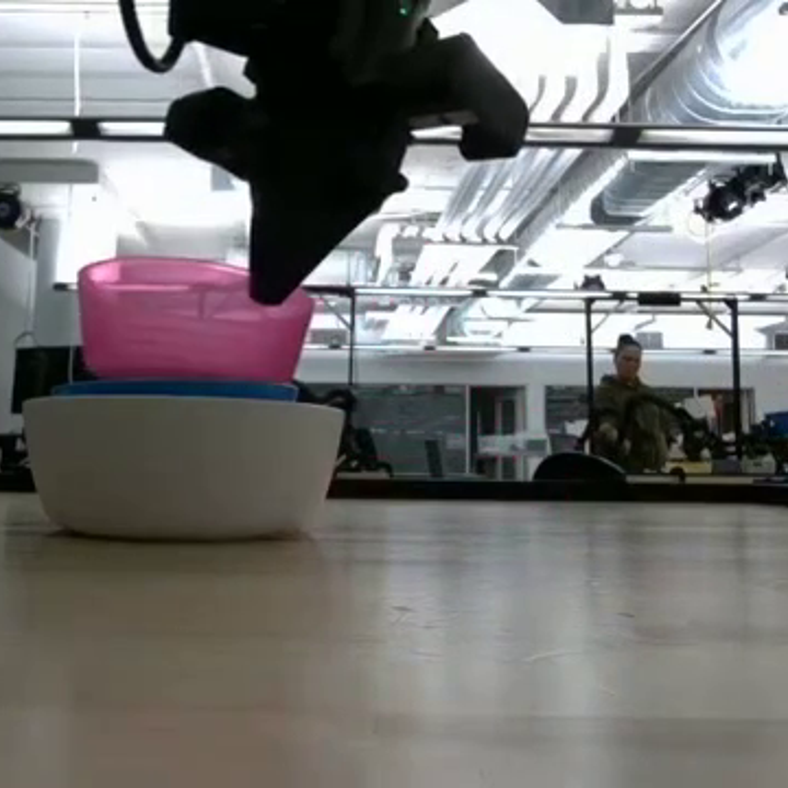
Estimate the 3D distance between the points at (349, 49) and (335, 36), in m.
0.008
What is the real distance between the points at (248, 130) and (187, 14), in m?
0.053
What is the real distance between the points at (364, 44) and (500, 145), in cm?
7.8
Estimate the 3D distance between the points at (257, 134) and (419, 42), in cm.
9.1
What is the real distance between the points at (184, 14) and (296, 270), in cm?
10.9
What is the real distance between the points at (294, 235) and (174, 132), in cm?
10.8
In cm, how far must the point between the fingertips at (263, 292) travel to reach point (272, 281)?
0.8
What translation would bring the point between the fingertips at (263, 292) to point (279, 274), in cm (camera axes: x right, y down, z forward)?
0.7, -0.7, -0.5
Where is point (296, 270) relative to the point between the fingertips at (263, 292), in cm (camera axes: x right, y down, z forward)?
1.5, -1.0, -0.1
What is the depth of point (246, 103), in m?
0.333
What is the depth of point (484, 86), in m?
0.252
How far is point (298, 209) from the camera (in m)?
0.304
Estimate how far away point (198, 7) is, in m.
0.271
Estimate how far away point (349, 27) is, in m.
0.289
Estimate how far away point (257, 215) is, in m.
0.321
